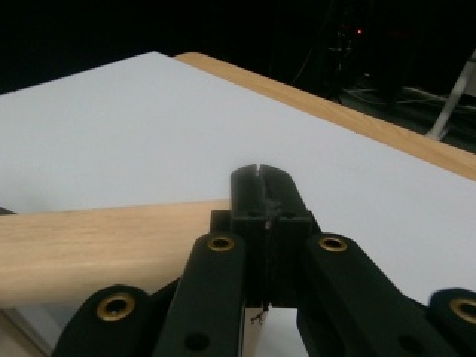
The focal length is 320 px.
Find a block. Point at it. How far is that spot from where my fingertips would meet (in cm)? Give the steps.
Where the fingertips would meet: at (251, 197), depth ≈ 11.2 cm
Block: at (73, 246), depth ≈ 11.0 cm
Ahead = object depth - fingertip depth = 11.0 - 11.2 = -0.2 cm
Right of the fingertips ≈ -6.1 cm
Down from the fingertips ≈ 1.7 cm
Total distance = √(ahead² + right² + down²) = √((-0.2)² + (-6.1)² + 1.7²) = 6.3 cm
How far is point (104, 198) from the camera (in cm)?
29.8
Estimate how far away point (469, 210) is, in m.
0.30
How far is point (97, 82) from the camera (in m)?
0.49
